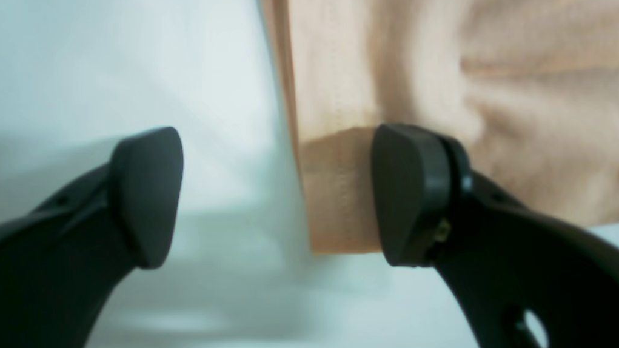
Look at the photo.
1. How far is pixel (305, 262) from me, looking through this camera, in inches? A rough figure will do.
Close to 6 inches.
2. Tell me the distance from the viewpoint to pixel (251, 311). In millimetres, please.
About 153 millimetres from the camera.
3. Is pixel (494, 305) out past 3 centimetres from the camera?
yes
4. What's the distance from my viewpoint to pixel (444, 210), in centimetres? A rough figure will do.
Around 8 centimetres.
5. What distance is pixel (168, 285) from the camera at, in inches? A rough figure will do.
It's 6 inches away.
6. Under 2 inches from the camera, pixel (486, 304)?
no
